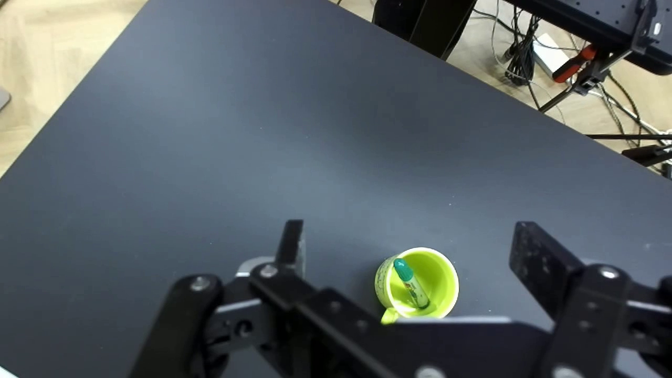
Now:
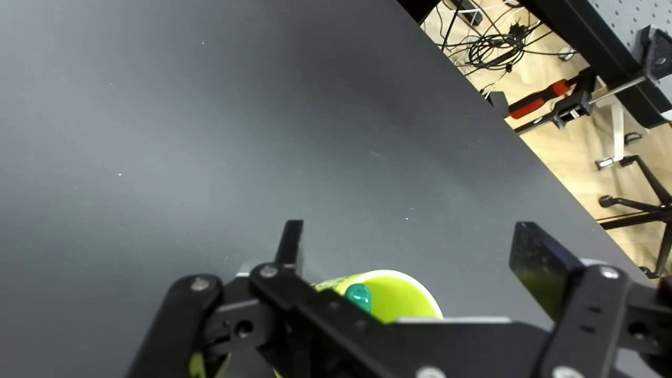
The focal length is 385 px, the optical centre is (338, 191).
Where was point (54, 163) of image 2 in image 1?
[262, 224]
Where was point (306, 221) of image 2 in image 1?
[384, 222]
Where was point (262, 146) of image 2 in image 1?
[351, 186]
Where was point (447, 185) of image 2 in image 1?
[479, 173]
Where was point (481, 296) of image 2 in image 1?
hidden
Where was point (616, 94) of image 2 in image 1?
[624, 59]
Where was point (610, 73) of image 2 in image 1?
[609, 44]
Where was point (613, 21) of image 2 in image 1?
[598, 9]
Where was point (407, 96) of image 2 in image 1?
[439, 119]
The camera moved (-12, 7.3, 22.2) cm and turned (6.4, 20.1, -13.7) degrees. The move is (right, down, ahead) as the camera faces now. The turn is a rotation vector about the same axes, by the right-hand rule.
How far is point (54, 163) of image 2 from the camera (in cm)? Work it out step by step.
Same point in image 1: (262, 224)
Lens distortion: small
Without the rotation = (262, 224) rotated by (-6.4, -20.1, 13.7) degrees = (90, 236)
Shift in y = 236 - 163 = 73 px
Pixels from centre = 236 - 191 = 45 px
Depth = (focal length * move down - pixels from centre * move ahead) / shift = (385 * 7.3 - 45 * 22.2) / 73 = (2810.5 - 999) / 73 = 1811.5 / 73 = 24.8 cm
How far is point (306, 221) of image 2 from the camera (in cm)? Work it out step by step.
Same point in image 1: (384, 222)
Lens distortion: small
Without the rotation = (384, 222) rotated by (-6.4, -20.1, 13.7) degrees = (233, 261)
Shift in x = 233 - 306 = -73 px
Pixels from centre = 233 - 338 = -105 px
Depth = (focal length * move right - pixels from centre * move ahead) / shift = (385 * (-12) - (-105) * 22.2) / (-73) = (-4620 - (-2331)) / (-73) = -2289 / (-73) = 31.4 cm
